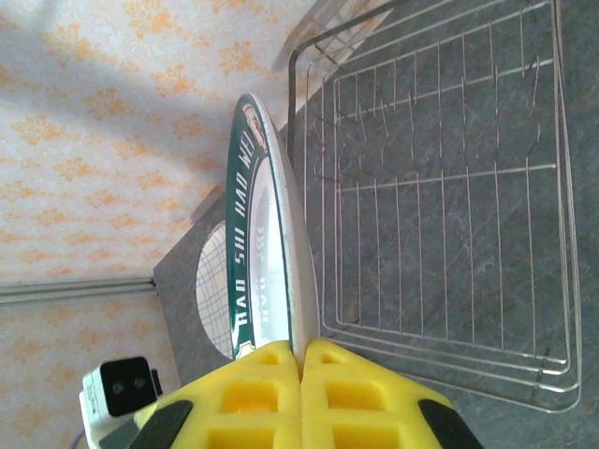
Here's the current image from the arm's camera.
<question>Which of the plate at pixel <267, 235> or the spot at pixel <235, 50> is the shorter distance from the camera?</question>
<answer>plate at pixel <267, 235></answer>
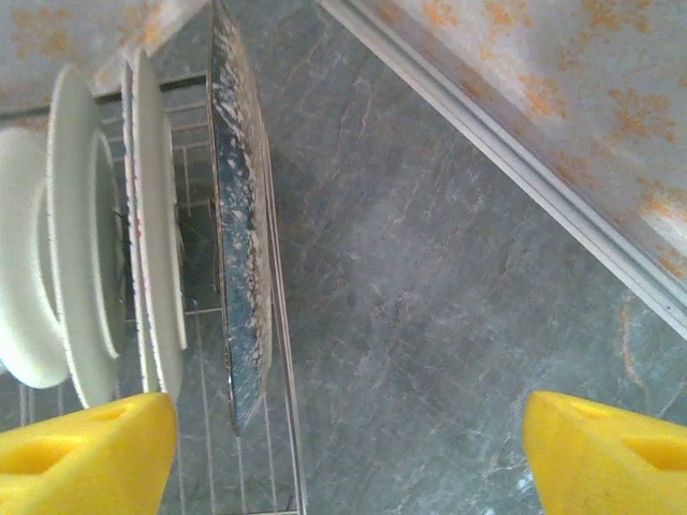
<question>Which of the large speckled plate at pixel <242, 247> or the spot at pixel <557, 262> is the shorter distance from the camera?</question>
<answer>large speckled plate at pixel <242, 247></answer>
